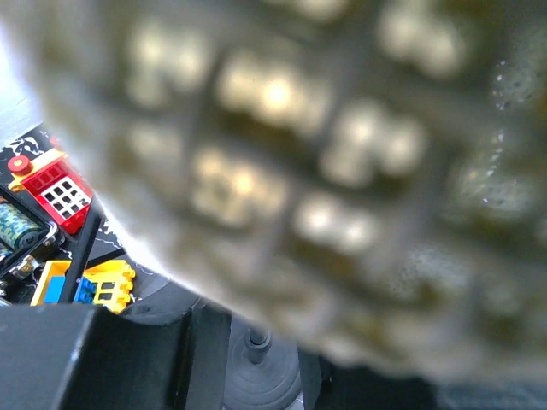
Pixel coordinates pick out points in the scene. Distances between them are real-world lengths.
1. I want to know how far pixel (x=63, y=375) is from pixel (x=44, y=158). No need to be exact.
22 in
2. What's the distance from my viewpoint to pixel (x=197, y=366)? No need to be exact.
2 in
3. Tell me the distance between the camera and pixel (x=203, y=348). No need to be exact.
2 in
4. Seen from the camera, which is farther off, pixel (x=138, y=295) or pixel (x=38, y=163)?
pixel (x=38, y=163)
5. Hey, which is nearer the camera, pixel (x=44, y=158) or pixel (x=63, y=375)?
pixel (x=63, y=375)
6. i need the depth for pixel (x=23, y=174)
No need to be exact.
18 in
